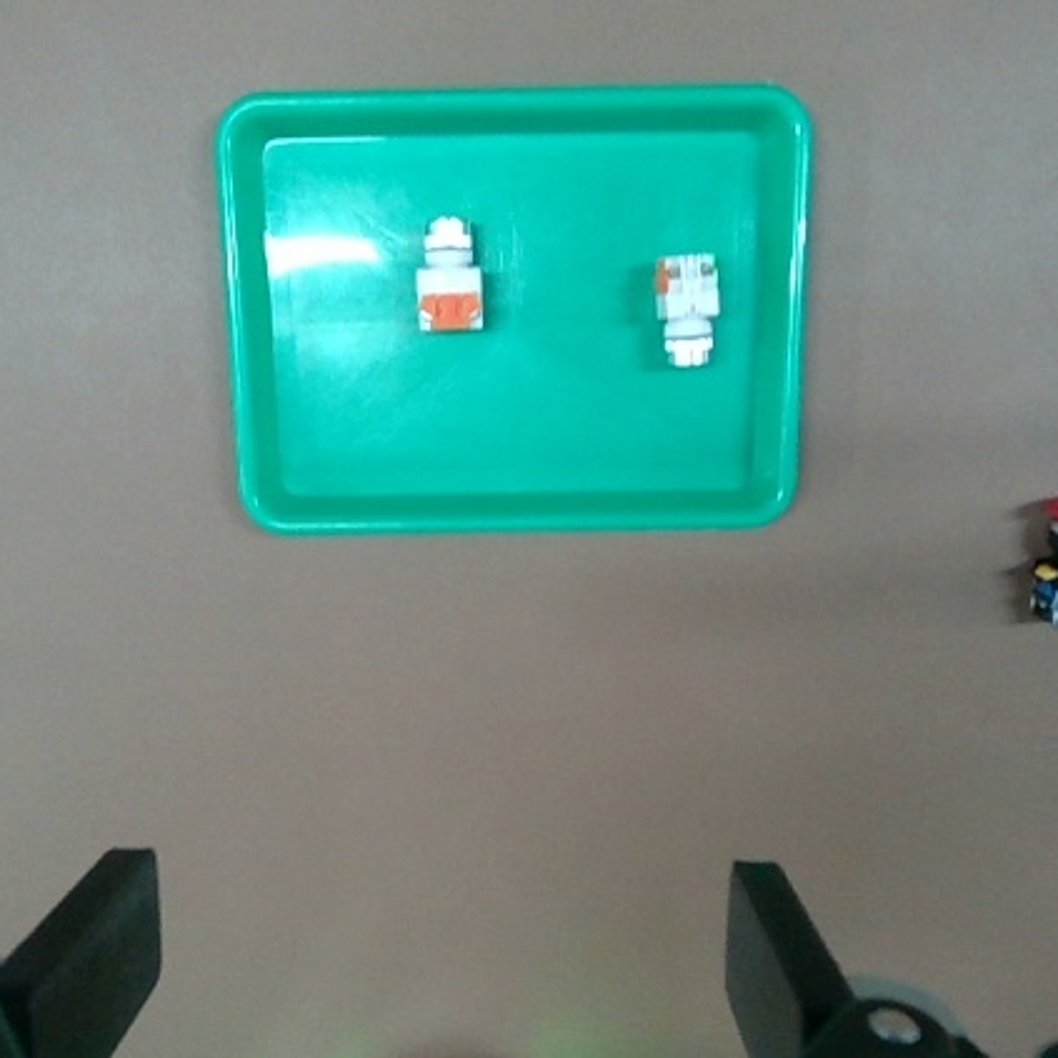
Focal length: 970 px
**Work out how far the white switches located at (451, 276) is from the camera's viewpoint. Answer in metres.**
0.550 m

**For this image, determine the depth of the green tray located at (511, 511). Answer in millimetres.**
599 mm

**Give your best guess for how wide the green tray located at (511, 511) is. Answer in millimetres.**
339 mm

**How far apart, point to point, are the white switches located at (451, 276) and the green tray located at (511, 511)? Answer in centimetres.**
14.5 cm

